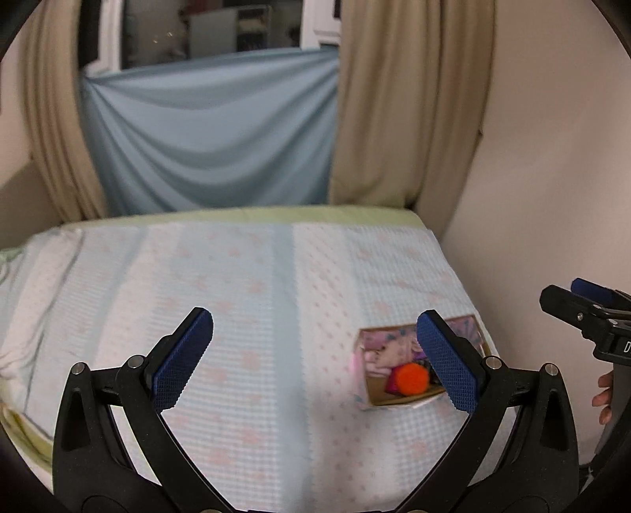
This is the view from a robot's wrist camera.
**Question:** Straight-line distance, point (227, 240) to point (366, 176)? In m, please.
**Answer:** 0.535

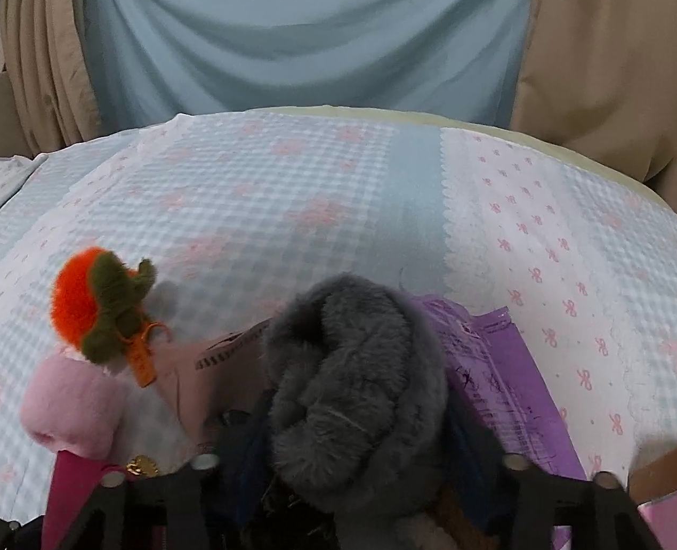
**Question:** Straight-line distance, point (395, 171) to point (221, 378)? In m, please.
**Answer:** 0.265

